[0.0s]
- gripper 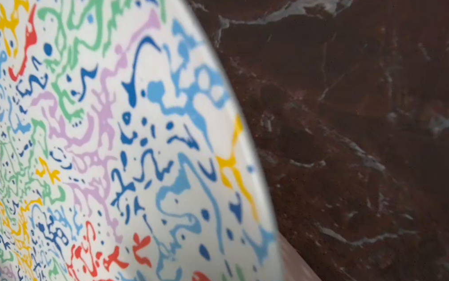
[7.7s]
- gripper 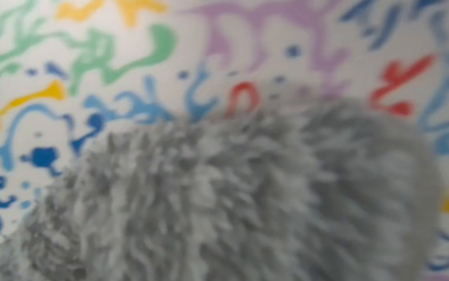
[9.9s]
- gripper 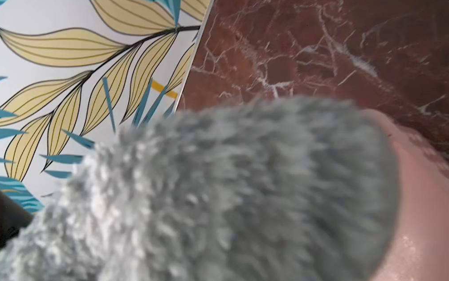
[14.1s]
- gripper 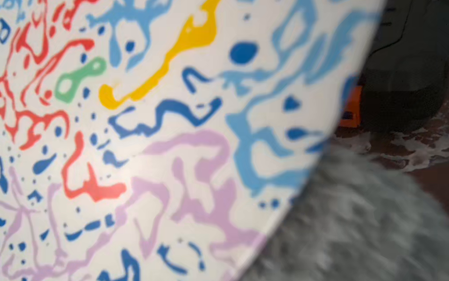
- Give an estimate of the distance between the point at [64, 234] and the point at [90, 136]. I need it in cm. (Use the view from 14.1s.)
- 2.9 cm
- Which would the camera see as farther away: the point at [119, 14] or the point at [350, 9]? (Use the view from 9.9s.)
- The point at [119, 14]
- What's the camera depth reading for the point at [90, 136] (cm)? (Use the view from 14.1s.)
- 7.9 cm
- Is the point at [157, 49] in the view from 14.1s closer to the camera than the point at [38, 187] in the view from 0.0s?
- Yep
